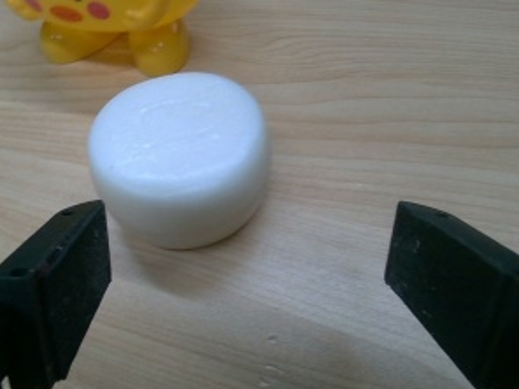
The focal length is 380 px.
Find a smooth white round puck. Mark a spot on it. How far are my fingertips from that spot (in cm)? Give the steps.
Where the fingertips would meet: pixel (246, 232), depth ≈ 11.2 cm
Smooth white round puck: pixel (181, 158), depth ≈ 12.2 cm
Forward = object depth - fingertip depth = 12.2 - 11.2 = 1.0 cm
Right of the fingertips ≈ -2.0 cm
Down from the fingertips ≈ -2.3 cm
Total distance = √(forward² + right² + down²) = √(1.0² + (-2.0)² + (-2.3)²) = 3.2 cm
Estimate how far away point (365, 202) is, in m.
0.150
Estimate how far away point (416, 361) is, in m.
0.117
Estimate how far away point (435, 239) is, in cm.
8.1
